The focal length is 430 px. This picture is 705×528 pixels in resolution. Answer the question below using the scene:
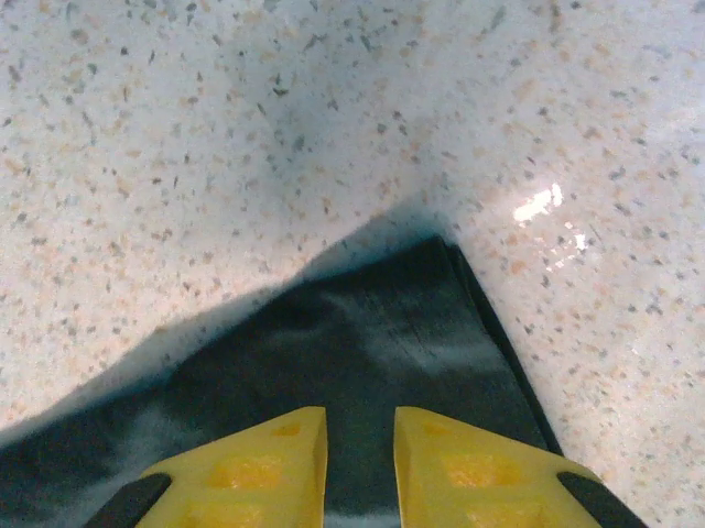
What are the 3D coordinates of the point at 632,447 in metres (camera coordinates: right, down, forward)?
(0.102, 0.065, 0.155)

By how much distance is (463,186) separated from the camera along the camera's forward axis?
11.1 cm

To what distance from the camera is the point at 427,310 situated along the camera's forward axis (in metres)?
0.125

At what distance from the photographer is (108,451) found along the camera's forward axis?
0.493 feet

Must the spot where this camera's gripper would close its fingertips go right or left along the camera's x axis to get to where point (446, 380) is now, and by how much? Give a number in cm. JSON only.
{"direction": "right", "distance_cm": 2.8}

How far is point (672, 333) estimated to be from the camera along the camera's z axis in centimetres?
13.2

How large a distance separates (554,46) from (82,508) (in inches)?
8.36

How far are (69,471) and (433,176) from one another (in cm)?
16.2

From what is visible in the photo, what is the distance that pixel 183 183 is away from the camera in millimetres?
111

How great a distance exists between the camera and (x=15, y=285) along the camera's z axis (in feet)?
0.411

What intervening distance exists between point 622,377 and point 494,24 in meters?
0.116

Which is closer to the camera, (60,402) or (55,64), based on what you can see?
(55,64)

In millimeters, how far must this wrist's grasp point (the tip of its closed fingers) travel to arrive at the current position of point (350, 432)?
54

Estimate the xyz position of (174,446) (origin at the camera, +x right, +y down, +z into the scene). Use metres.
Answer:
(-0.061, 0.060, 0.145)

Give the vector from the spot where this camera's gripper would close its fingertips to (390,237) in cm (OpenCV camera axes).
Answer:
(0.9, -4.3, 2.5)

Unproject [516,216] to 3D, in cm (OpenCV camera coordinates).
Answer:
(4.3, -1.4, 11.5)

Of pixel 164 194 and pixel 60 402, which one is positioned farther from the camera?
pixel 60 402

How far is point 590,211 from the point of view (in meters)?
0.114

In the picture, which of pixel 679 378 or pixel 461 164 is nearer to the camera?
pixel 461 164

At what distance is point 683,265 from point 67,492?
0.219 meters

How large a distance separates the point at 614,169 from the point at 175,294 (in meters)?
0.125

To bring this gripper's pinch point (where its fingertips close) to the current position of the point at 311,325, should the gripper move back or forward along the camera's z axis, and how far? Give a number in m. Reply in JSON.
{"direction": "forward", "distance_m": 0.036}

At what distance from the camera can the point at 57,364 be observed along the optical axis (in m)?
0.139

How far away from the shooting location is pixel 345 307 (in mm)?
126

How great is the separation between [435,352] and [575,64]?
84mm
